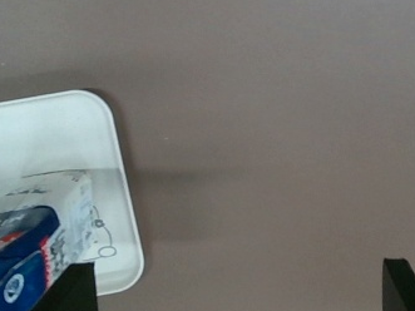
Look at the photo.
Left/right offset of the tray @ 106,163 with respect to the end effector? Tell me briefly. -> Close to 153 mm to the left.
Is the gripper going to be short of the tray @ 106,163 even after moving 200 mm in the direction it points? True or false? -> True
